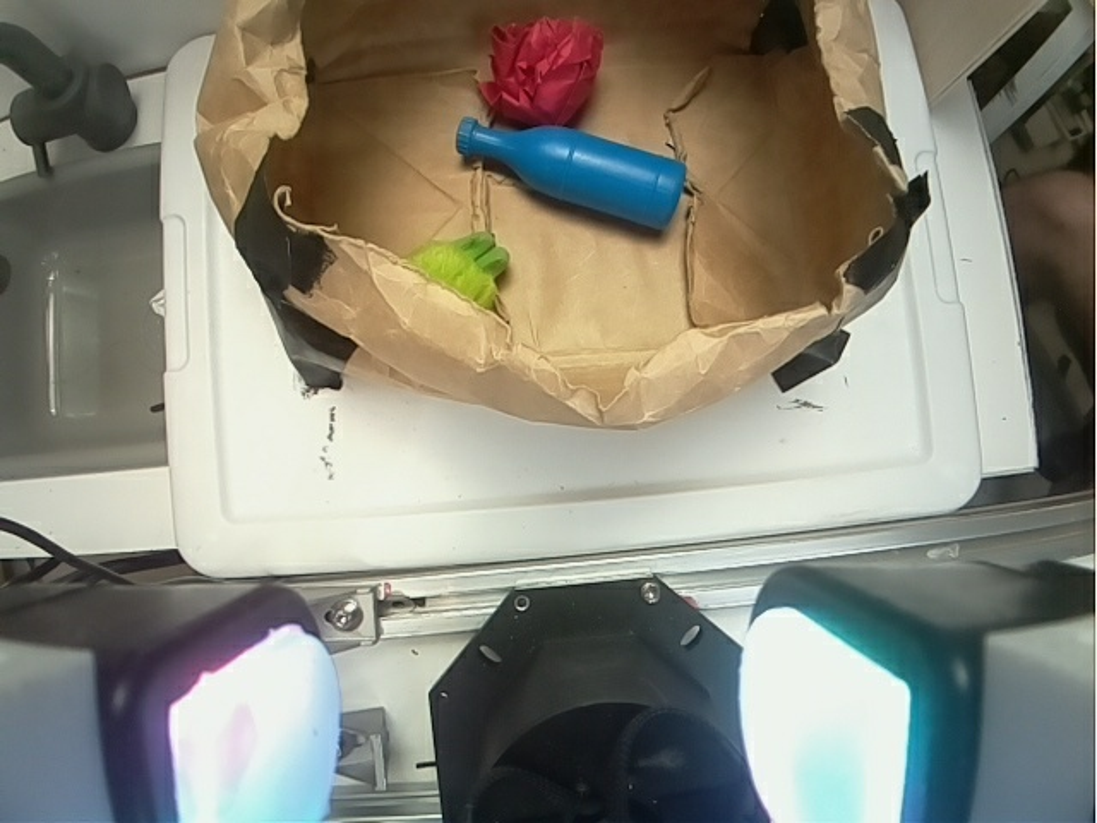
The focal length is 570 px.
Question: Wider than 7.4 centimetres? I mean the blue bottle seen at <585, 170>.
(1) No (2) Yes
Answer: (1)

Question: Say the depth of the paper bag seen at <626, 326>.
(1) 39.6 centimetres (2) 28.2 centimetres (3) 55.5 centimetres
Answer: (2)

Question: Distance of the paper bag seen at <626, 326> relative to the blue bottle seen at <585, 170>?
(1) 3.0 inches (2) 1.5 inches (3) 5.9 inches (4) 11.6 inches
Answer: (1)

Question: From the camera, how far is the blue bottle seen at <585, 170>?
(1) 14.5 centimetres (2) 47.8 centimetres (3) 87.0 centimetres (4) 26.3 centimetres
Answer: (4)

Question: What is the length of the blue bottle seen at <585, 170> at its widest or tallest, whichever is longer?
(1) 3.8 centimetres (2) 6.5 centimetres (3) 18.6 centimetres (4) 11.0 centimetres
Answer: (4)

